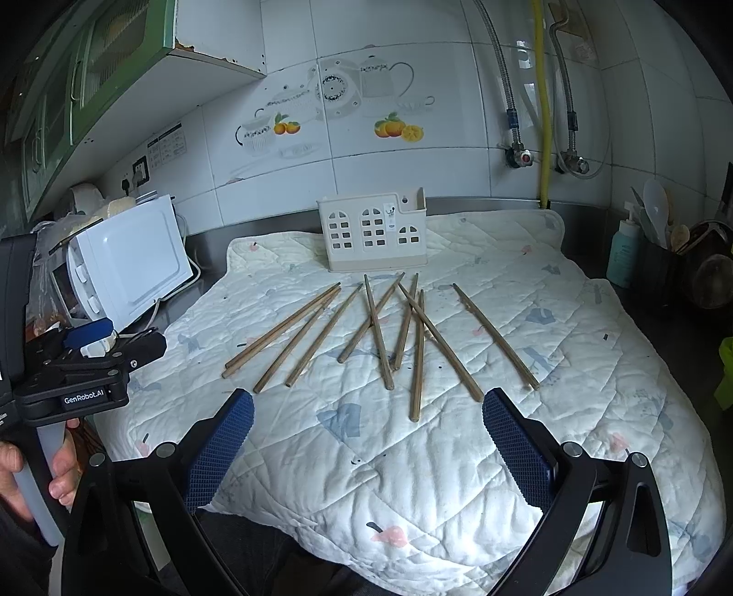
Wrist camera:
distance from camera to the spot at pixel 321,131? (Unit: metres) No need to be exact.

0.51 meters

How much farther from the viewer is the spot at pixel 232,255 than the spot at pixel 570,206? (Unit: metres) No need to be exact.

0.19 meters

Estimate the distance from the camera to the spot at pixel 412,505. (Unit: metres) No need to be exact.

0.16 meters

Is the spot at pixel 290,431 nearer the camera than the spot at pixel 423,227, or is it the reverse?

The spot at pixel 290,431

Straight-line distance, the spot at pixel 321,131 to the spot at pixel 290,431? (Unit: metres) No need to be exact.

0.57 meters

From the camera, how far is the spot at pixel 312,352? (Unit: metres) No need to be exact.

0.33 meters

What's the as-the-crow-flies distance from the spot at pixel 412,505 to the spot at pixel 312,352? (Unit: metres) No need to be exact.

0.21 meters

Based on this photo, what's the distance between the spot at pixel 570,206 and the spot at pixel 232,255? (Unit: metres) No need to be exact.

0.81 meters

